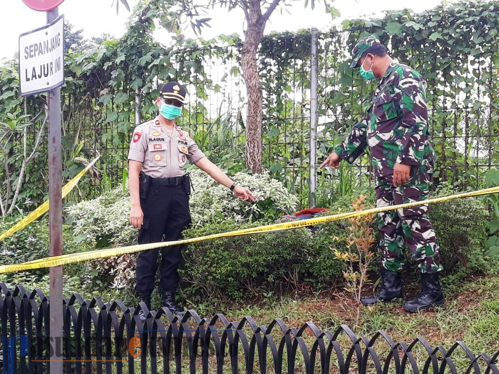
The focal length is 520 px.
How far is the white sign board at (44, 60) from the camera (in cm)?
222.3
